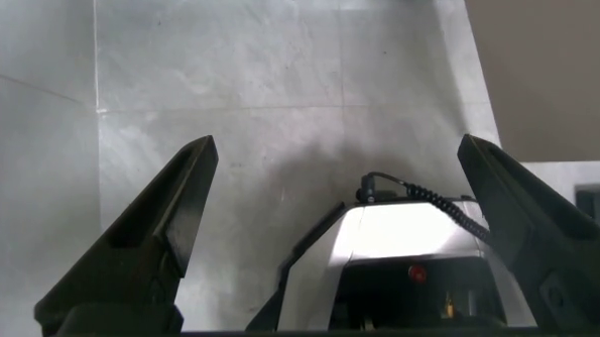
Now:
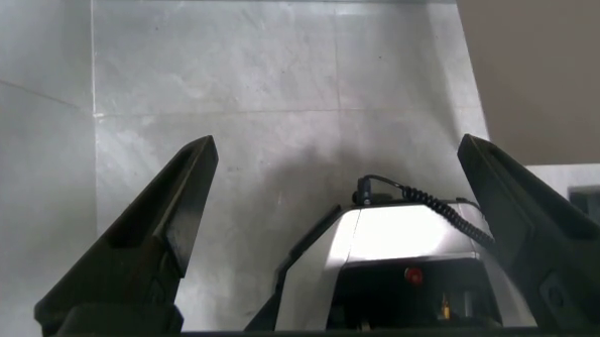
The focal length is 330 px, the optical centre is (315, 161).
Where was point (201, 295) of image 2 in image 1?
[204, 291]
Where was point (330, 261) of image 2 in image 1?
[333, 259]
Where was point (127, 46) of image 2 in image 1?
[130, 42]
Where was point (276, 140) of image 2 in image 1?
[280, 137]
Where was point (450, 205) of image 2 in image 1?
[455, 203]
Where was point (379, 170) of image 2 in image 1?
[383, 166]
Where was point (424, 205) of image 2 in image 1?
[428, 203]
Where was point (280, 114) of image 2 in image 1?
[284, 110]
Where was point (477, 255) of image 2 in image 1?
[482, 254]
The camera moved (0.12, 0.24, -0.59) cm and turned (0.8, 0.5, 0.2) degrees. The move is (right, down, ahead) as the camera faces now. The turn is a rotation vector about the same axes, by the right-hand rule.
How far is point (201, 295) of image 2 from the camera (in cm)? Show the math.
Match in image 1: (204, 291)
Lens distortion: small
Without the rotation = (204, 291) rotated by (-0.8, -0.5, -0.2) degrees = (201, 297)
Parallax in y = 297 - 295 = 2 px, too small to triangulate
Estimated depth ~ 76.5 cm
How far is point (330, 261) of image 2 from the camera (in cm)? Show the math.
Match in image 1: (333, 259)
Lens distortion: small
Without the rotation = (333, 259) rotated by (-0.8, -0.5, -0.2) degrees = (331, 264)
Parallax in y = 264 - 261 = 3 px, too small to triangulate
Estimated depth ~ 54.9 cm
